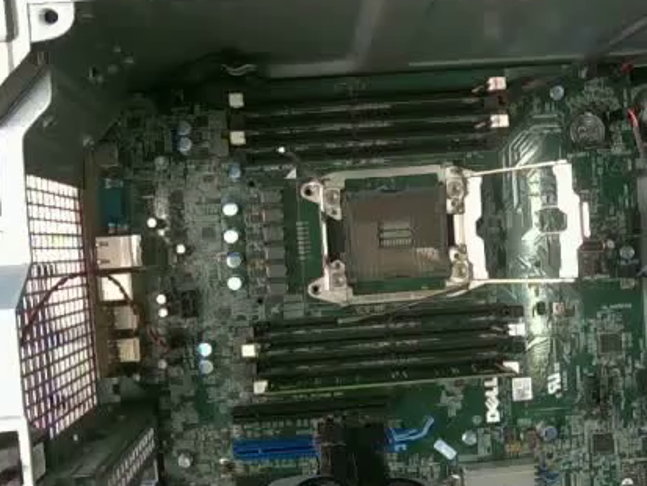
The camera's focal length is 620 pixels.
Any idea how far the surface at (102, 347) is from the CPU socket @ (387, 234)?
The distance is about 16.6 cm.

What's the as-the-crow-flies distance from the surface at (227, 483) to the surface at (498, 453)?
I get 15.7 cm.

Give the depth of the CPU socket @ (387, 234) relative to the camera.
34.9 cm from the camera.

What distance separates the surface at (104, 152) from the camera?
I'd say 32.4 cm.

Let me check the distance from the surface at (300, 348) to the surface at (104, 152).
Around 15.0 cm.

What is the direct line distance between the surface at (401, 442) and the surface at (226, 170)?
Close to 18.3 cm.

